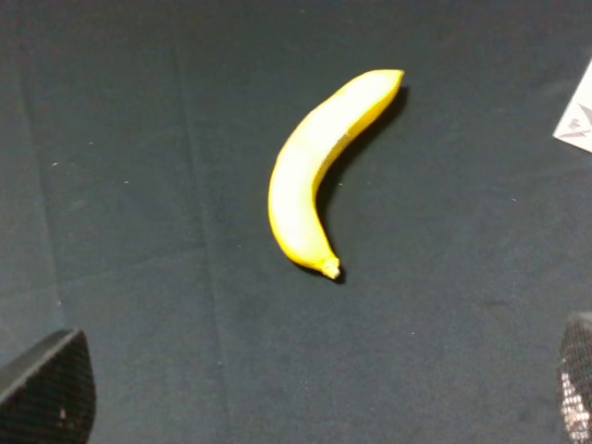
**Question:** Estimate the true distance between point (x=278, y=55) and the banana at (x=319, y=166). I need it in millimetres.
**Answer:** Approximately 141 mm.

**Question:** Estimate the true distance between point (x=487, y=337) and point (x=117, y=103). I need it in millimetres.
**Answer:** Approximately 332 mm.

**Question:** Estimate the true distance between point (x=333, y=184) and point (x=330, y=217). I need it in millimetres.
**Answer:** Approximately 29 mm.

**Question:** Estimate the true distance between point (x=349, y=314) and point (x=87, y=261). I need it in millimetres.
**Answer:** Approximately 182 mm.

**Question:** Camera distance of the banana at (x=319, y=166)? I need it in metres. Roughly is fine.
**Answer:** It's about 0.39 m away.

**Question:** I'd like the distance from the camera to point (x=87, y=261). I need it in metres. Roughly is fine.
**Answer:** About 0.39 m.

